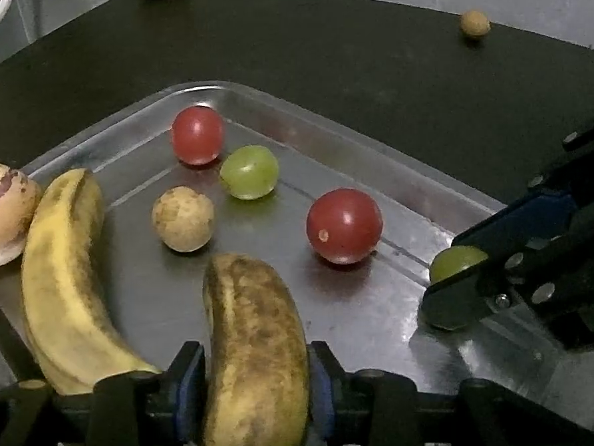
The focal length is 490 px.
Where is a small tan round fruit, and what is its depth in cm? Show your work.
Position in the image: (182, 215)
Edge pixels: (182, 186), (182, 252)
Span in the image = 252 − 186 = 66 px
True span ≈ 2.8 cm
Depth = focal length × true span ÷ span in the image = 490 × 2.8 ÷ 66 = 20.8 cm
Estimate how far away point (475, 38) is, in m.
0.369
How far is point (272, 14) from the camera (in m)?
0.434
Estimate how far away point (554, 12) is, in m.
0.383
